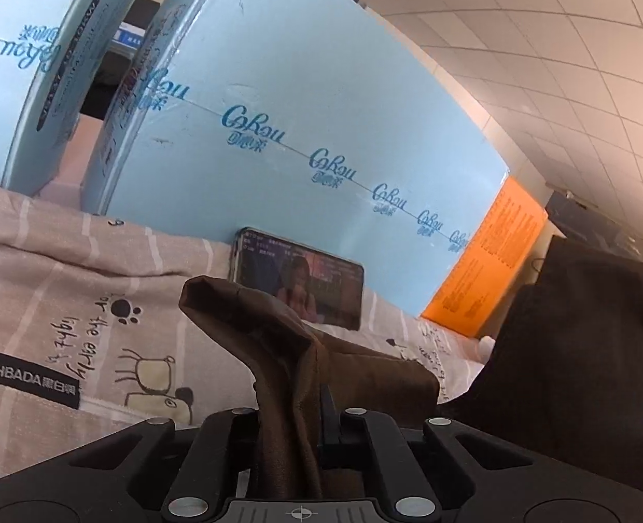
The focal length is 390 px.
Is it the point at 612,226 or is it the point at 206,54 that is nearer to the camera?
the point at 206,54

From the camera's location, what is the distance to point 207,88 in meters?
0.249

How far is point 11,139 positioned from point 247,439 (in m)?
0.264

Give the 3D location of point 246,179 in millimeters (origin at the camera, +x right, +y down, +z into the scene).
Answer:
(-60, -67, 305)

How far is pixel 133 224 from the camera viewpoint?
0.258 metres

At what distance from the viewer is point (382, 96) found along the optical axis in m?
0.335

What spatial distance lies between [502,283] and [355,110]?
1.646 ft

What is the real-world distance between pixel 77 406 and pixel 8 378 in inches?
1.38

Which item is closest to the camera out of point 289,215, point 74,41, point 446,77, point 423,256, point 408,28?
point 74,41

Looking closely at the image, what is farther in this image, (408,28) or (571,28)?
(408,28)

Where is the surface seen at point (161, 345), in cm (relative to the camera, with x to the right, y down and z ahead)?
(-9.5, 4.9, 21.3)

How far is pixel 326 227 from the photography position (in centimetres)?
37.7

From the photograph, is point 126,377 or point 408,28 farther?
point 408,28

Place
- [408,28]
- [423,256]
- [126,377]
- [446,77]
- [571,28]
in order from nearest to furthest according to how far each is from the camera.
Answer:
[126,377]
[423,256]
[571,28]
[408,28]
[446,77]

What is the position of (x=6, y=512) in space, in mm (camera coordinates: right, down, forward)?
(-56, 43, 40)

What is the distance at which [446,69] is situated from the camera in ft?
13.861

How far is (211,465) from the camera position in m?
0.069

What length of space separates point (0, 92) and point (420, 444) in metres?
0.314

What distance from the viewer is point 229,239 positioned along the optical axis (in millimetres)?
322

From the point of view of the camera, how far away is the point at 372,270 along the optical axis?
44.8cm

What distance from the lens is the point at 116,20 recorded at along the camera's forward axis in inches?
11.76

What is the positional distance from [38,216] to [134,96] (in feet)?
0.372

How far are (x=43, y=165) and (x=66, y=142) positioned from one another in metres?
0.075
